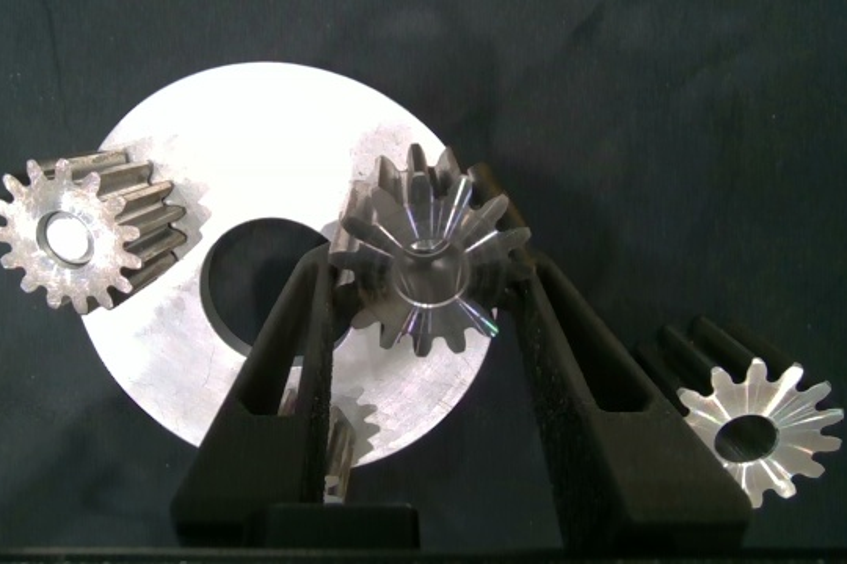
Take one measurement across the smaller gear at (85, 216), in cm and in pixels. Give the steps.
Actual size ≈ 4.0 cm
Edge pixels: (79, 156), (96, 304)
Size in the image = √((96 − 79)² + (304 − 156)²) = 149 px
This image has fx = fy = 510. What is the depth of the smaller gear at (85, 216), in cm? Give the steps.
Depth = focal length × actual size / size in the image = 510 × 4.0 / 149 = 13.7 cm
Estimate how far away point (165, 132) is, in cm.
14.9
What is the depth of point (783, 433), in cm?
14.5
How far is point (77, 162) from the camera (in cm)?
13.2
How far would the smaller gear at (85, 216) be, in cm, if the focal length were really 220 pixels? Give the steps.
Depth = focal length × actual size / size in the image = 220 × 4.0 / 149 = 5.9 cm
